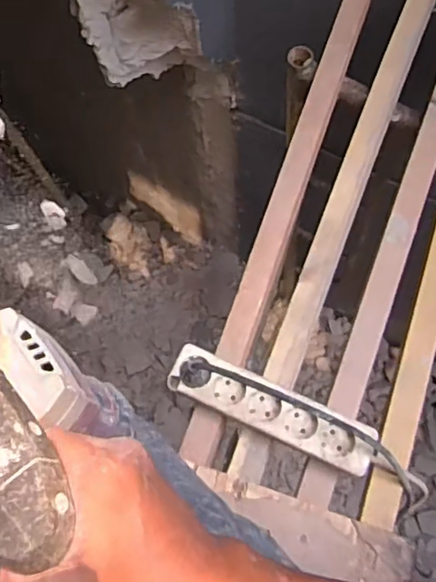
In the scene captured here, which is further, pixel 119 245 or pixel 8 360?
pixel 119 245

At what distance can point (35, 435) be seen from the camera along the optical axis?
1.036 ft

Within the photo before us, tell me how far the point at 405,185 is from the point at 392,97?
0.161 meters

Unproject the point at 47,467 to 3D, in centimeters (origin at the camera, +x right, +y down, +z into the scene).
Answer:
(-8.6, 8.8, 30.6)

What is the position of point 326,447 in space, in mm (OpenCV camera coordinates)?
(124, 176, 682)

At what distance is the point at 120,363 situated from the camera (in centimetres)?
248.1

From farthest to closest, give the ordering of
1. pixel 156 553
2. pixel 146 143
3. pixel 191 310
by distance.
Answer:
pixel 191 310
pixel 146 143
pixel 156 553

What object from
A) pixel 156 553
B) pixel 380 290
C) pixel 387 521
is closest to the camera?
pixel 156 553

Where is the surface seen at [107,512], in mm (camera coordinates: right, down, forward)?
(-55, 110, 307)

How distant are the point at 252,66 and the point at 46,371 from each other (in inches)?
43.69

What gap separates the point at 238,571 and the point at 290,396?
12.16 inches

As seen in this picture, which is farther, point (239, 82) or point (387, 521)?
point (239, 82)

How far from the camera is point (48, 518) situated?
294mm

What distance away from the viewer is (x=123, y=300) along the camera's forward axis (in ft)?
8.700

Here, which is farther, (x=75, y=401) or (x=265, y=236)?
(x=265, y=236)

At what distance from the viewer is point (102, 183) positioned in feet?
8.831

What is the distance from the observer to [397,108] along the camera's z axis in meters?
0.928

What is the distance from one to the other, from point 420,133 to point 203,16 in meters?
0.601

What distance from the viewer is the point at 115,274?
8.901 ft

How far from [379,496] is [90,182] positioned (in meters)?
2.277

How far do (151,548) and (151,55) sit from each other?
110.3 centimetres

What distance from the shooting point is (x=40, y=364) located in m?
0.395

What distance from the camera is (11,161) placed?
214.8 centimetres
